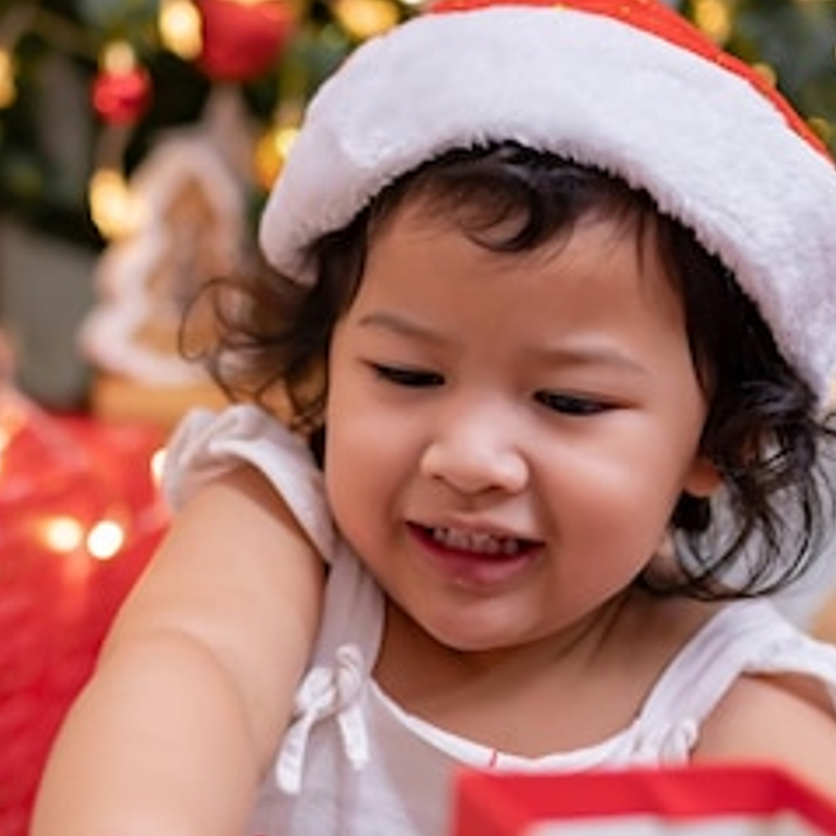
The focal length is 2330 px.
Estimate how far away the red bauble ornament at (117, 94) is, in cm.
225.2
